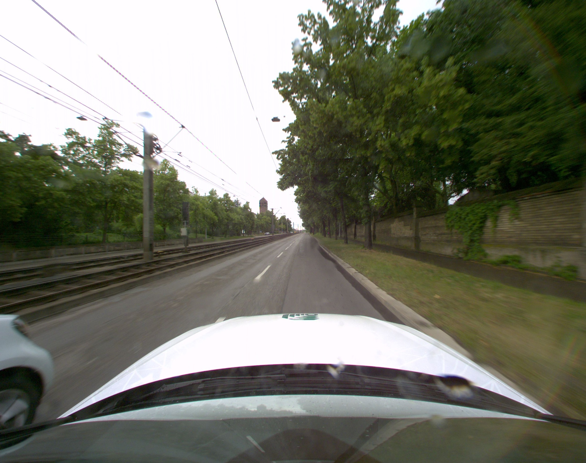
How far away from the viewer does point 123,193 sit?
22927 millimetres

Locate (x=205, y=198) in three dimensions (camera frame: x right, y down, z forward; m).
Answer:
(-18.24, -6.14, 43.63)

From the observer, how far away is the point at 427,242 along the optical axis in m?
13.1

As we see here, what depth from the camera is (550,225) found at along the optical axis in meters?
6.47

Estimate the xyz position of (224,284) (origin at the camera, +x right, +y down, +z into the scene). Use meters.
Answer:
(-2.14, 1.56, 6.46)

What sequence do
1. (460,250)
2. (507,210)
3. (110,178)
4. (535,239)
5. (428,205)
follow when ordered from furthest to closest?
(428,205)
(110,178)
(460,250)
(507,210)
(535,239)

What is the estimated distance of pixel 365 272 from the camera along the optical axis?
695 centimetres

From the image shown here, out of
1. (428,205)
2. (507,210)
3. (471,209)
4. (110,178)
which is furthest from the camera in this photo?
(428,205)

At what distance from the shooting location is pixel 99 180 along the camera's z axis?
71.5 ft

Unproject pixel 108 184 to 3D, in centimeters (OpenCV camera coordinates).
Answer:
(-1772, -424, 2057)

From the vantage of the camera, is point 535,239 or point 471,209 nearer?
point 535,239

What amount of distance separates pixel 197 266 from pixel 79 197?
19188 mm

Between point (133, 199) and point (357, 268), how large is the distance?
77.1 feet

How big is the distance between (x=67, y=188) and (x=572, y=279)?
26.6 metres

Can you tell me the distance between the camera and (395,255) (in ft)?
36.7

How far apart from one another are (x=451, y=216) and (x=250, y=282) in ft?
31.8

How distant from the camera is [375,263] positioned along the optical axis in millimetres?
8160

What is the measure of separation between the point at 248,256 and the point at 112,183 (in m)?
17.0

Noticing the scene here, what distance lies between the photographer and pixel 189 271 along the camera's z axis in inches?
326

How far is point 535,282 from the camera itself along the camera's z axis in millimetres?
5552

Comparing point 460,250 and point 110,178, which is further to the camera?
point 110,178

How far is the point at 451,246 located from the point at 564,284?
5.44 m
